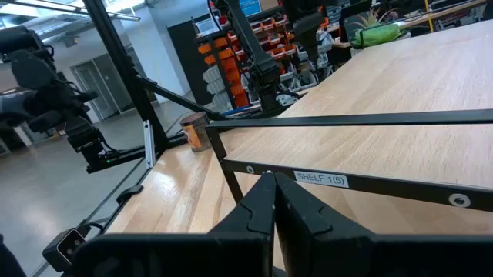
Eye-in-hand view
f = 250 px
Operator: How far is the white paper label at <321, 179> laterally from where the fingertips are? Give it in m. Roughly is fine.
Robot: 0.04 metres right.
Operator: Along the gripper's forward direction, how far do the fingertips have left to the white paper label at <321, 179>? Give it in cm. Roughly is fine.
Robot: Roughly 5 centimetres.
